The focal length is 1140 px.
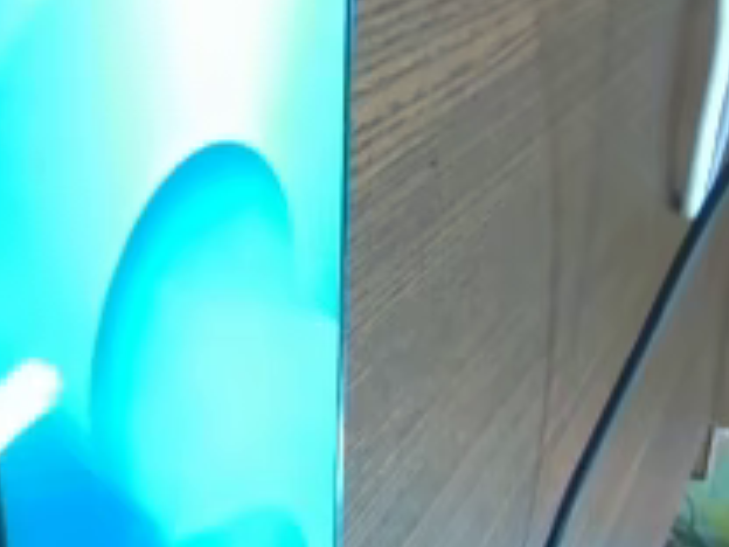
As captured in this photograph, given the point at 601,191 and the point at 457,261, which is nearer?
the point at 457,261

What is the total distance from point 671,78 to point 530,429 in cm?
16.0

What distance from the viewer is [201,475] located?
11.7 cm

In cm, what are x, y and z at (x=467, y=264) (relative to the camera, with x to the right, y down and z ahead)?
(1.9, -0.2, 23.2)

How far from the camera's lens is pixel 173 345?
0.353 feet

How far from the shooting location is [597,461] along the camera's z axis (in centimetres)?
42.6

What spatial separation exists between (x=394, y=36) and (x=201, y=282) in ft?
0.251

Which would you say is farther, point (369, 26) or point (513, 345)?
point (513, 345)

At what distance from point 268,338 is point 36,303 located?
0.043m

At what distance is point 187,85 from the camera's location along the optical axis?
103 mm

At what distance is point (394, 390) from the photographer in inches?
8.02

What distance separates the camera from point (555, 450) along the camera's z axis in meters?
0.352

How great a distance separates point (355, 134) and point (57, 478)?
0.281 feet

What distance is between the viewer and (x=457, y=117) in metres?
0.209

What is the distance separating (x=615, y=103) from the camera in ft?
1.109

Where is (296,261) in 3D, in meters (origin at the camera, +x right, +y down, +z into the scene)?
(-0.008, -0.001, 0.131)

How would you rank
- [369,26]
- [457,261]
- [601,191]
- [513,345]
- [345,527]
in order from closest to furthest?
1. [369,26]
2. [345,527]
3. [457,261]
4. [513,345]
5. [601,191]

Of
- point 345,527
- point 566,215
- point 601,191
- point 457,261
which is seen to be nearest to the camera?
point 345,527

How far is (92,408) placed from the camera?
96 millimetres

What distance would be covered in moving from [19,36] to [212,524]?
0.062 metres

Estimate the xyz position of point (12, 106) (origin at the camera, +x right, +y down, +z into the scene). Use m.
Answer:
(-0.025, -0.012, 0.080)
